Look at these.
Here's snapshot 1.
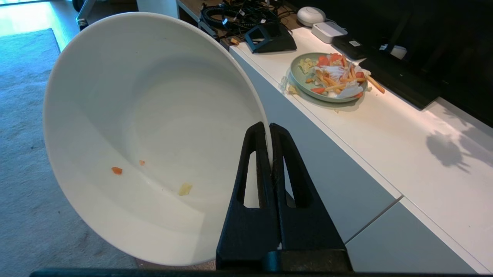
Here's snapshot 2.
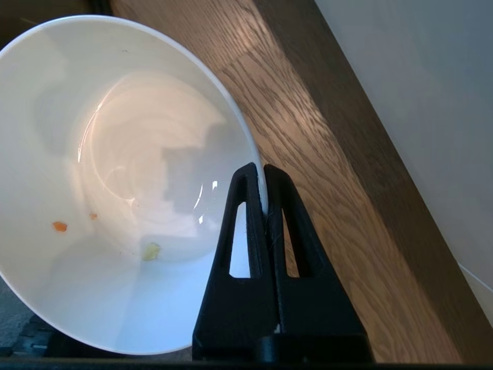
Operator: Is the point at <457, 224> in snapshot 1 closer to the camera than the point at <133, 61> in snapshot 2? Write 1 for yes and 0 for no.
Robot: 0
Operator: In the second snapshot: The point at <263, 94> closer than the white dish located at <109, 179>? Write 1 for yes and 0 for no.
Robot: 0
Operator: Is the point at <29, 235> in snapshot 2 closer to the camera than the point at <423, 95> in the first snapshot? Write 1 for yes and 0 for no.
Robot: 1
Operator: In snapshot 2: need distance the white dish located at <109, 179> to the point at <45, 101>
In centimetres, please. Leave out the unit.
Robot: 4.7
